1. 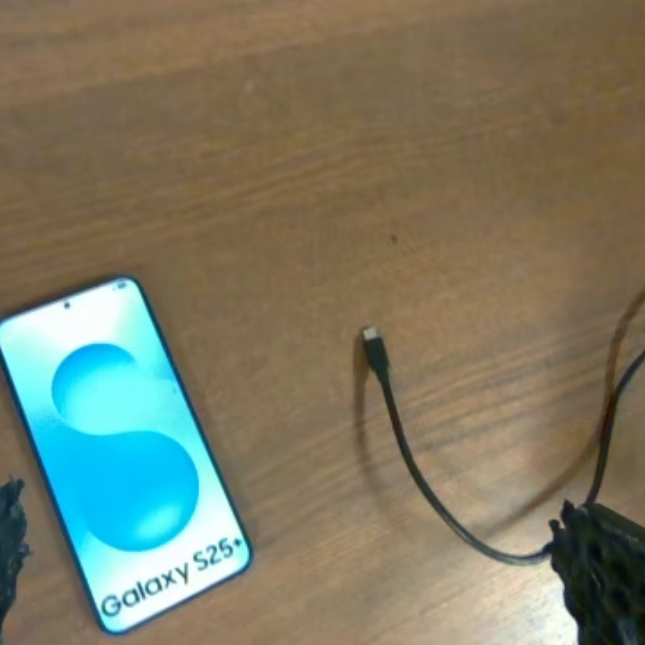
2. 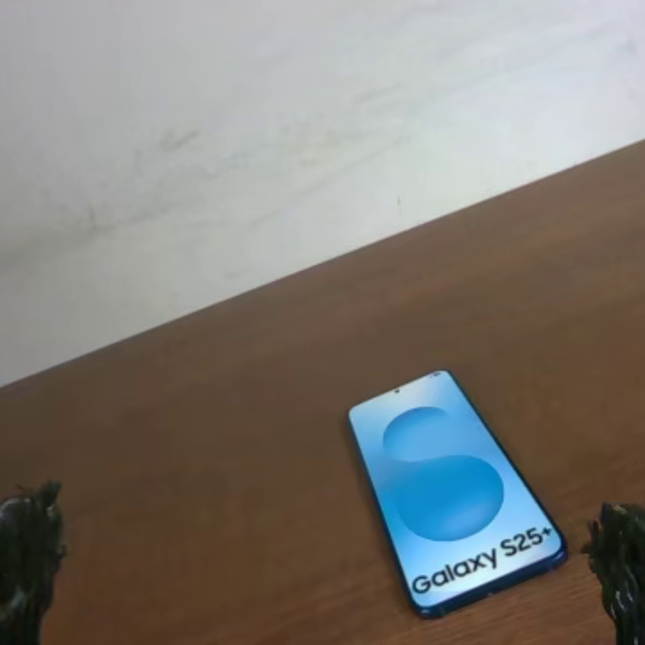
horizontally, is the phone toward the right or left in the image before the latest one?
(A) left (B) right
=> (A)
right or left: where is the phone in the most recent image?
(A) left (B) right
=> (B)
